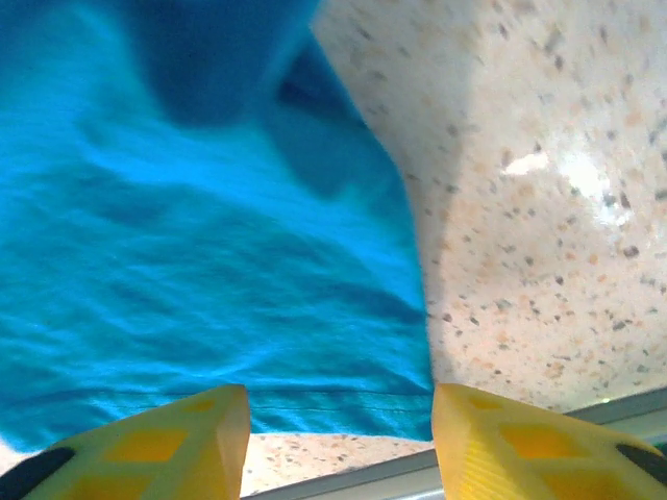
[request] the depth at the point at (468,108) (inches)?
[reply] about 3.6 in
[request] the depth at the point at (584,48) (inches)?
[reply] about 3.3 in
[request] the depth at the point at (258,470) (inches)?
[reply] about 6.4 in
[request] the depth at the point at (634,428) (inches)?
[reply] about 5.1 in
